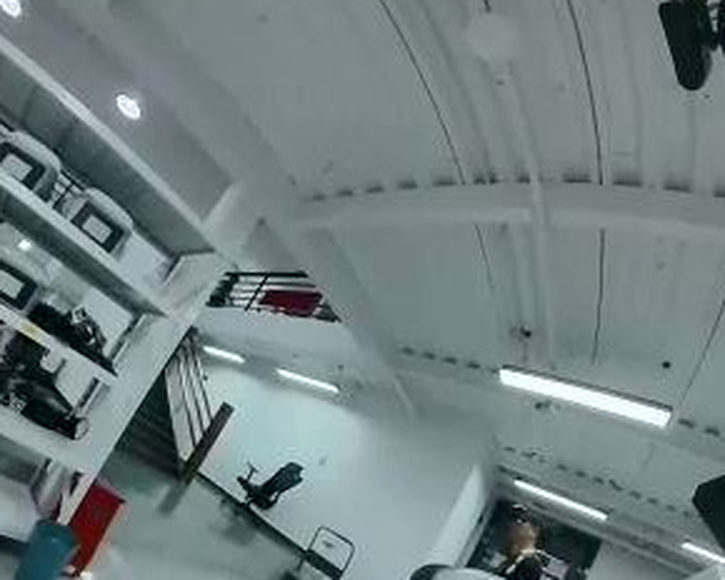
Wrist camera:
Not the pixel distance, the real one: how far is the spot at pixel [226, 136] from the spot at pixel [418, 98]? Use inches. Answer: 48.1 in
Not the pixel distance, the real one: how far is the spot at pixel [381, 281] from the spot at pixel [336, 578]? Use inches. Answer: 116.8 in
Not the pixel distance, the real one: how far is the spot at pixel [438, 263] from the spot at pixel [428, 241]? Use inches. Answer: 8.7 in
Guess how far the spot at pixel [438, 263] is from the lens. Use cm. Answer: 304.2 cm
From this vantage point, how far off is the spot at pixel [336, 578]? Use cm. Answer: 317.2 cm
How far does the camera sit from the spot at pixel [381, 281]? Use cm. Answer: 355.2 cm
